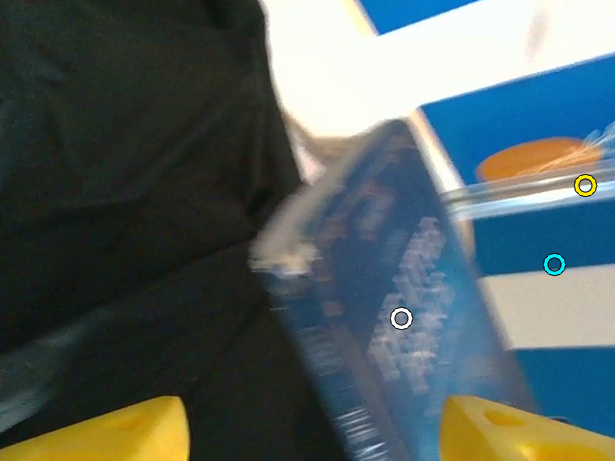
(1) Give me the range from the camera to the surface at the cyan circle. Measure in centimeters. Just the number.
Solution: 69.8
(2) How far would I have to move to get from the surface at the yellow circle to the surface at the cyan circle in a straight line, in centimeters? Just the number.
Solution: 12.4
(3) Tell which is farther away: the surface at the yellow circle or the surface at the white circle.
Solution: surface at the yellow circle
